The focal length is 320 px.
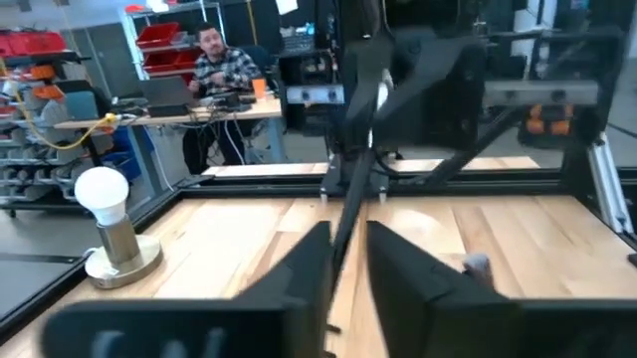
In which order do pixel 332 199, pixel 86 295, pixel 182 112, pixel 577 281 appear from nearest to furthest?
pixel 577 281
pixel 86 295
pixel 332 199
pixel 182 112

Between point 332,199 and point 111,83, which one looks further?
point 111,83

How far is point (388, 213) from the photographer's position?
531 millimetres

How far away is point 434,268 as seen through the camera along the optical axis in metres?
0.070

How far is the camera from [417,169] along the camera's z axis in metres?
0.628

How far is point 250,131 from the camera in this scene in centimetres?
218.5

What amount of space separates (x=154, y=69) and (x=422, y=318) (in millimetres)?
4804

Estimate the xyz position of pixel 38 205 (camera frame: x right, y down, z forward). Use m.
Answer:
(-2.397, 0.201, 2.703)

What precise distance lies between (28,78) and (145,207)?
247.5cm

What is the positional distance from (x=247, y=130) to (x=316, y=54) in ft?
6.666

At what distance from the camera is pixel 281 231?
517 mm

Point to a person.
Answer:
(214,64)

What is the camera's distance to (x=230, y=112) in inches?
75.06

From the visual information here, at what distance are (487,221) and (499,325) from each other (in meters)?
0.498

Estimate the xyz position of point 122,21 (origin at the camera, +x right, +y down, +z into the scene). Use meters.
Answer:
(-2.442, -1.976, 3.928)

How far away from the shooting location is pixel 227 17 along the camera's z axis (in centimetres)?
395.2

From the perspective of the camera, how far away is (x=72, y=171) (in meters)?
2.553

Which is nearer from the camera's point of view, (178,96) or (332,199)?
(332,199)
